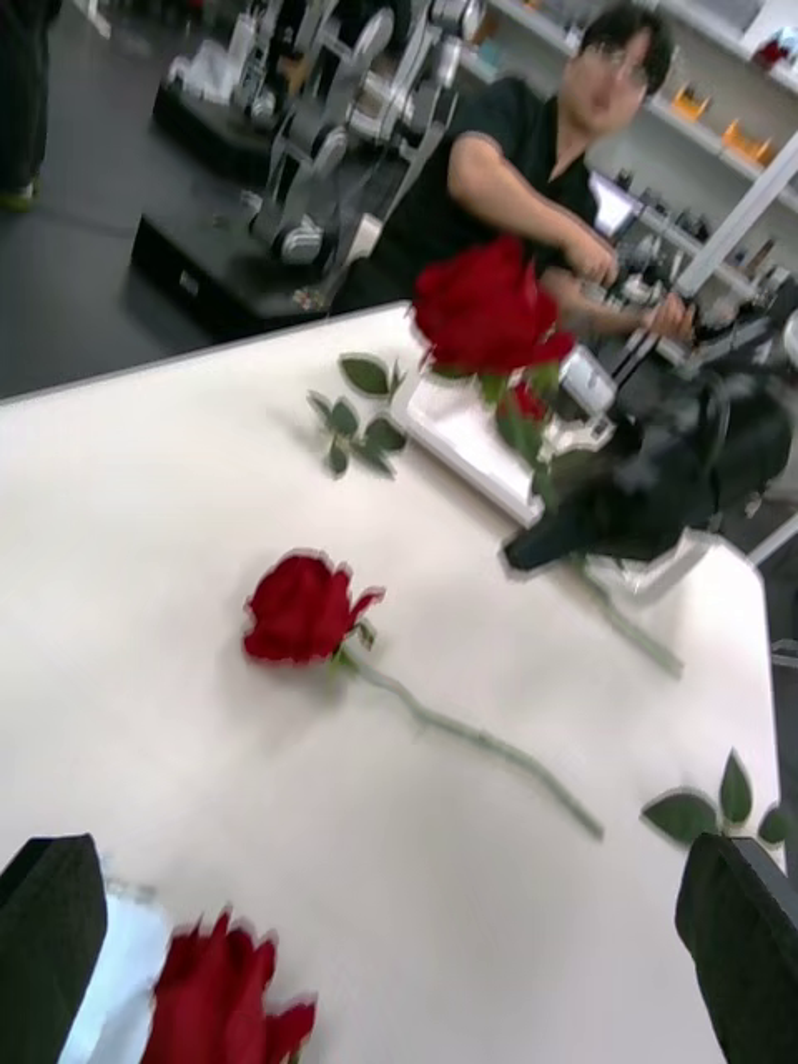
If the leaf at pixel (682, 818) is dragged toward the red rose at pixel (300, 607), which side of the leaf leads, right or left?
left
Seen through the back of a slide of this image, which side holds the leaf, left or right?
left
